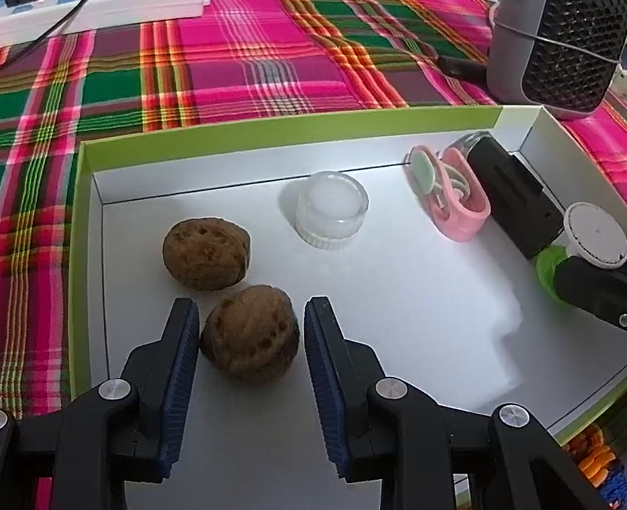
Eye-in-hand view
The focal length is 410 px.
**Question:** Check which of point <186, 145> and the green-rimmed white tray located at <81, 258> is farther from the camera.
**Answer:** point <186, 145>

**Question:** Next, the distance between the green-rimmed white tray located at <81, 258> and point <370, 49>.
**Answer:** 24.9 cm

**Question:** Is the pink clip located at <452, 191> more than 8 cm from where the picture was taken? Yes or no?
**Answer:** yes

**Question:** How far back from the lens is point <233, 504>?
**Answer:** 10.6 cm

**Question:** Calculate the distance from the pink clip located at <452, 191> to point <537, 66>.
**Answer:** 14.1 cm

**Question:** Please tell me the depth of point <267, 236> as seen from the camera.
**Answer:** 16.4 cm

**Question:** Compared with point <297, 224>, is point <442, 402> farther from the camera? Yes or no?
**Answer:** no

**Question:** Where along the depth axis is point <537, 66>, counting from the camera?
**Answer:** 22.5 cm

